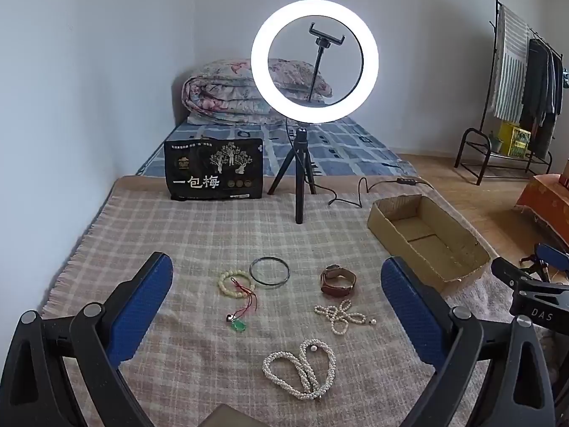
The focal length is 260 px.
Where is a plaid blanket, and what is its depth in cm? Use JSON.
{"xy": [190, 365], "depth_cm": 26.3}
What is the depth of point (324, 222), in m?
0.563
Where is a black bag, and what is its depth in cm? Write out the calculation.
Pixel: (202, 167)
Endpoints: (165, 169), (262, 167)
Span in pixels = sqrt((262 - 165)^2 + (169 - 167)^2) = 97 px
True span: about 23.4 cm
Depth = focal length * true span / span in pixels = 260 * 23.4 / 97 = 62.7 cm
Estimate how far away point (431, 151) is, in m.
1.981
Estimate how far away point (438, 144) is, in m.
1.951
